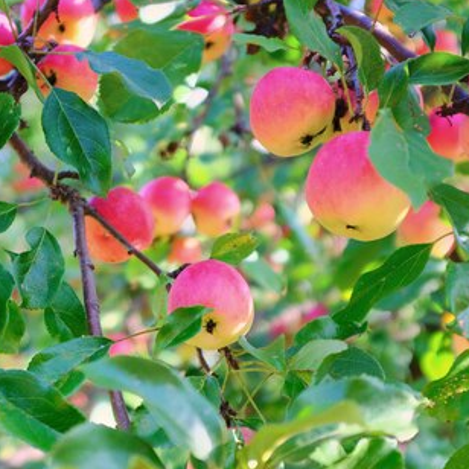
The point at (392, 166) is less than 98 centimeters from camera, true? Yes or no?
Yes.
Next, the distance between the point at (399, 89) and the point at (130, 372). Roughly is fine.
24 centimeters.
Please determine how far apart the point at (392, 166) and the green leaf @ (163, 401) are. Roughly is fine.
16 centimeters.
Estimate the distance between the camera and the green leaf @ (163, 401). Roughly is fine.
60 centimeters.
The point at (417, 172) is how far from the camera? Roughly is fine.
67 centimeters.
